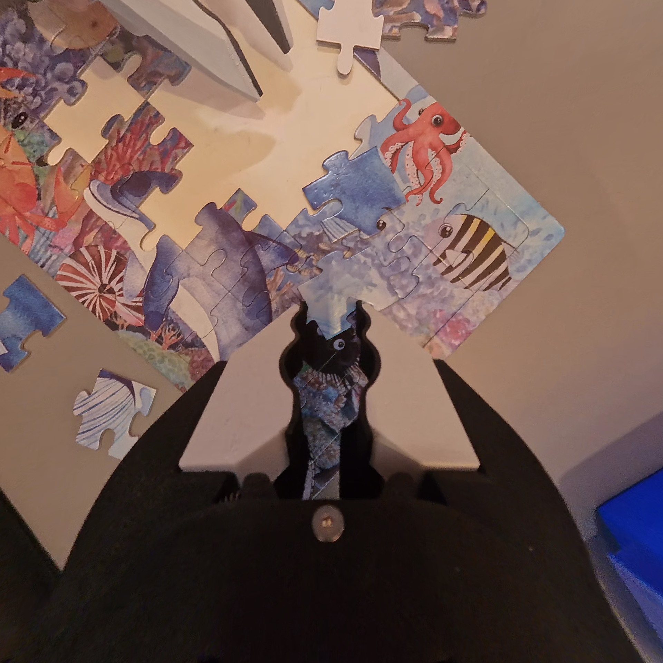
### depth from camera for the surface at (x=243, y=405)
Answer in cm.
7.7

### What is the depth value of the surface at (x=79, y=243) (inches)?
6.1

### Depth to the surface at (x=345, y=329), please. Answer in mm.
159

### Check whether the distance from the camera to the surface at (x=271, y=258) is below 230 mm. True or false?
true

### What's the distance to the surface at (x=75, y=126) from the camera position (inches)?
6.0

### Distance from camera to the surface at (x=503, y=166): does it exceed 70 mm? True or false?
true

